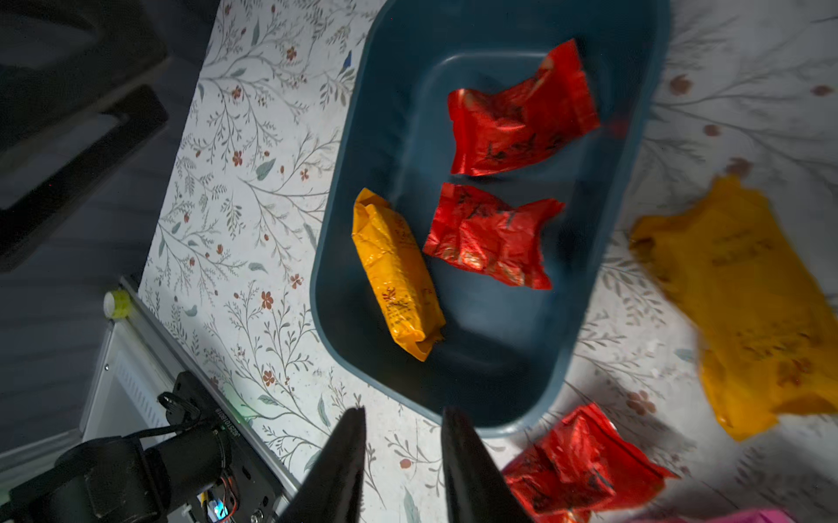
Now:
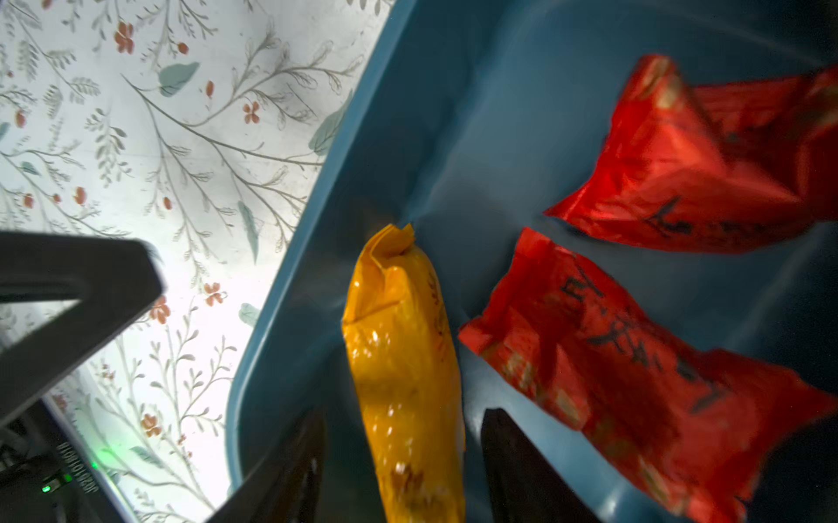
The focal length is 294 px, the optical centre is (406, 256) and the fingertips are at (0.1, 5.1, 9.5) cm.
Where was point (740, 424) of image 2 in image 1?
[527, 224]
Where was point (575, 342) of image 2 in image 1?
[464, 223]
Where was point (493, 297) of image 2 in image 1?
[431, 221]
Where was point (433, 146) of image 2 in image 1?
[392, 159]
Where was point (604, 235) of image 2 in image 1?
[479, 173]
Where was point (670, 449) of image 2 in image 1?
[504, 250]
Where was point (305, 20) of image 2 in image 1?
[324, 120]
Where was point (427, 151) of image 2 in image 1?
[388, 161]
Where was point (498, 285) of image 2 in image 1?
[433, 214]
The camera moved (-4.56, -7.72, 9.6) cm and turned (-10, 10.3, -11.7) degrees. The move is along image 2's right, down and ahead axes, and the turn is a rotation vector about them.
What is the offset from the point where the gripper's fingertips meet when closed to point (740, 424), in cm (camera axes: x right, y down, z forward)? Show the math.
Match in image 1: (527, 224)
Lens distortion: small
With the camera's turn undone = (527, 224) rotated by (10, -10.3, 11.7) degrees = (480, 194)
Disparity in x = 480 − 740 = -260 px
Pixels from centre = 480 − 406 = 74 px
Depth = (focal length × move right − pixels from centre × move ahead) ÷ disparity = (294 × (-4.56) − 74 × 9.6) ÷ (-260) = (-1340.64 − 710.4) ÷ (-260) = -2051.04 ÷ (-260) = 7.9 cm
Right of the camera ≈ 9.0 cm
Down from the camera ≈ 4.2 cm
From the fingertips = (right, down, depth) − fingertips = (9.0, 4.2, 7.9) − (0.1, 5.1, 9.5) = (8.9, -0.9, -1.6) cm
Between the fingers? no
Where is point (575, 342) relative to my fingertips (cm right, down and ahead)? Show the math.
Match in image 1: (464, 223)
Lens distortion: small
With the camera's turn undone = (464, 223) rotated by (10, -10.3, 11.7) degrees = (422, 178)
Disparity in y = 178 − 342 = -164 px
Pixels from centre = 178 − 256 = -78 px
Depth = (focal length × move down − pixels from centre × move ahead) ÷ disparity = (294 × (-7.72) − (-78) × 9.6) ÷ (-164) = (-2269.68 − (-748.8)) ÷ (-164) = -1520.88 ÷ (-164) = 9.3 cm
Right of the camera ≈ 5.4 cm
Down from the camera ≈ 2.5 cm
From the fingertips = (right, down, depth) − fingertips = (5.4, 2.5, 9.3) − (0.1, 5.1, 9.5) = (5.3, -2.6, -0.2) cm
Between the fingers? no
